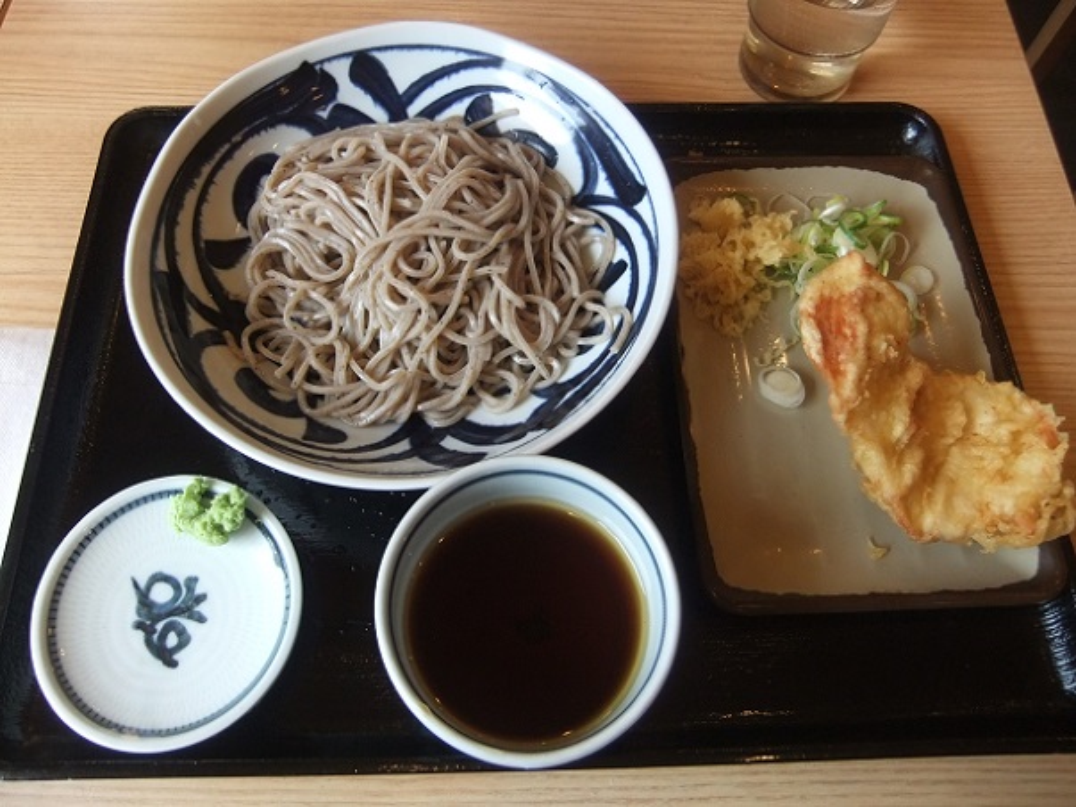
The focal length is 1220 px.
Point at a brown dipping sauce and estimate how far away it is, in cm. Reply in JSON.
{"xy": [525, 623], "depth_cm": 42.5}
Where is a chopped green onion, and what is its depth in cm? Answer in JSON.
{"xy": [841, 240], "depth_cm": 51.8}
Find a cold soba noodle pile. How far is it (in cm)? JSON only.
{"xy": [422, 275], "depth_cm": 48.6}
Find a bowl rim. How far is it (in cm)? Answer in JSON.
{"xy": [338, 47], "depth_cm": 50.2}
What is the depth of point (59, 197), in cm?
53.5
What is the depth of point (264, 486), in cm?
46.5
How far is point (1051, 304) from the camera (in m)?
0.529
